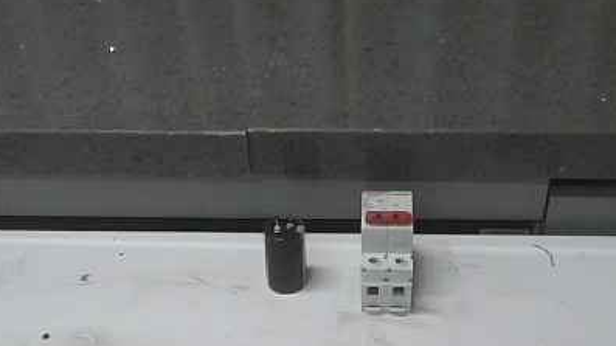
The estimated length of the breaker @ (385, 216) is 3 in.
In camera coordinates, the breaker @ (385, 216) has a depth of 21 in.
